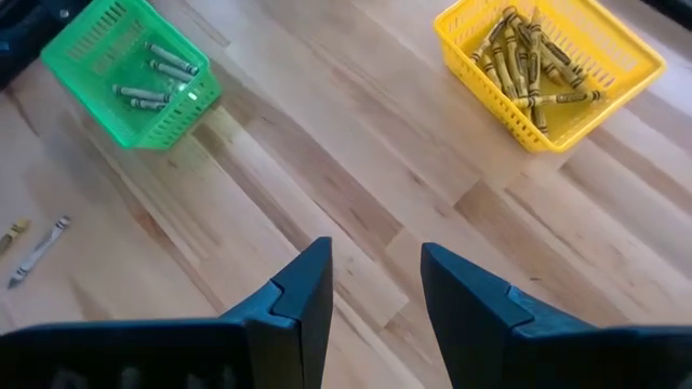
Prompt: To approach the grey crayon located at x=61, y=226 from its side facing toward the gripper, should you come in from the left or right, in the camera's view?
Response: Right.

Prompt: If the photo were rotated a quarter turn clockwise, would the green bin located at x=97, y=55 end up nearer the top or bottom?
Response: Top.

